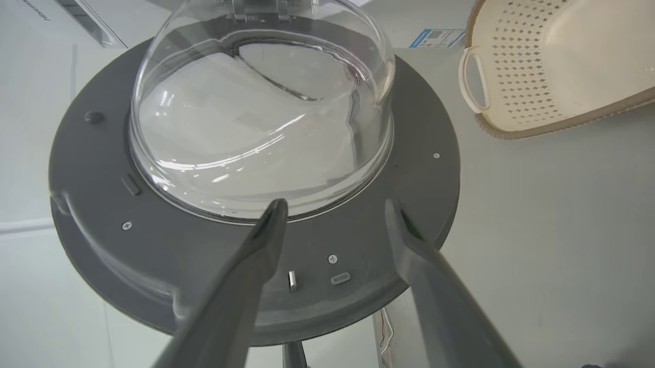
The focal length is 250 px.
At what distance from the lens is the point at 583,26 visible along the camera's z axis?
0.302 m

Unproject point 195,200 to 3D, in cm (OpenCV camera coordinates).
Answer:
(-10.6, -0.1, 20.4)

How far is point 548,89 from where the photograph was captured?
0.306 metres

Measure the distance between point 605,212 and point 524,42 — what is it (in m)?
0.285

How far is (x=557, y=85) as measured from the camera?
11.91 inches

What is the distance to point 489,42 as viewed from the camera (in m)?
0.328

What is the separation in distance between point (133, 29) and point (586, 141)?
0.766m

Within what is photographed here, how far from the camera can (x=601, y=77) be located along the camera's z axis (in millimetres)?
295

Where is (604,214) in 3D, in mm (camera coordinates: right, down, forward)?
(425, 23, 367)

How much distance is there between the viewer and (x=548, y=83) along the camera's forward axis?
12.10 inches

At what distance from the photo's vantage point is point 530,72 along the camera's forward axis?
0.318 metres

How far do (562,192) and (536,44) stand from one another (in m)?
0.262

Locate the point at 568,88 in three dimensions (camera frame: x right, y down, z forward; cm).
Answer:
(29.7, -13.8, 29.8)

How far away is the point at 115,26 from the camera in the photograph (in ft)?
1.327

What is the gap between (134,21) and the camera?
394mm

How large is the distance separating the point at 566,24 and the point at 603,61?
66 mm
